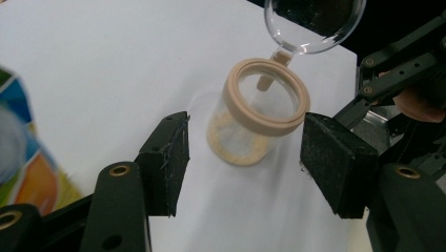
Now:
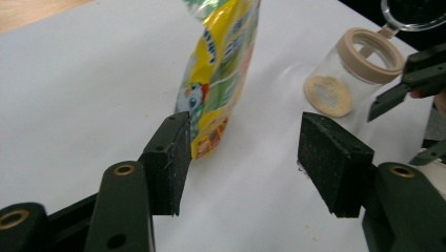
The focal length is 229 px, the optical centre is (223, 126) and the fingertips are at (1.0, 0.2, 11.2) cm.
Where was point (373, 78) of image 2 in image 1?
[267, 131]
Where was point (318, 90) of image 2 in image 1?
[224, 136]
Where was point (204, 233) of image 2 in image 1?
out of view
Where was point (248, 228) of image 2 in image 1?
out of view
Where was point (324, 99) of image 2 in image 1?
[232, 147]
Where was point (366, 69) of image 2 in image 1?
[254, 124]
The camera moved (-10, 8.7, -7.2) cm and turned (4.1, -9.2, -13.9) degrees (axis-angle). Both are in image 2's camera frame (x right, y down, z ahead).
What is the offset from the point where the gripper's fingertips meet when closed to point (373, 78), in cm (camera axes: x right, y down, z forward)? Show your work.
In image 1: (267, 131)
Lens distortion: small
With the camera's turn undone = (267, 131) rotated by (-4.1, 9.2, 13.9) degrees = (302, 163)
Parallax in y = 163 - 78 = 85 px
Pixels from centre = 163 - 126 = 37 px
Depth = (focal length * move down - pixels from centre * move ahead) / parallax = (229 * 8.7 - 37 * (-7.2)) / 85 = (1992.3 - (-266.4)) / 85 = 2258.7 / 85 = 26.6 cm
Right of the camera: about 17.7 cm
Down from the camera: about -5.6 cm
From the fingertips = (right, down, depth) - fingertips = (17.7, -5.6, 26.6) - (1.0, 0.2, 11.2) = (16.7, -5.8, 15.4) cm
If I closed now, would that point be between the fingertips? no
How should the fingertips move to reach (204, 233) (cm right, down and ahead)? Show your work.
In image 1: out of view, so can't triangulate
Estimated depth: about 21.6 cm
Right of the camera = (x - centre x) * depth / focal length = (204 - 223) * 21.6 / 229 = -1.8 cm
Down from the camera = (y - centre y) * depth / focal length = (233 - 126) * 21.6 / 229 = 10.1 cm
From the fingertips = (right, down, depth) - fingertips = (-1.8, 10.1, 21.6) - (1.0, 0.2, 11.2) = (-2.8, 9.9, 10.4) cm
If I closed now, would that point be between the fingertips? no
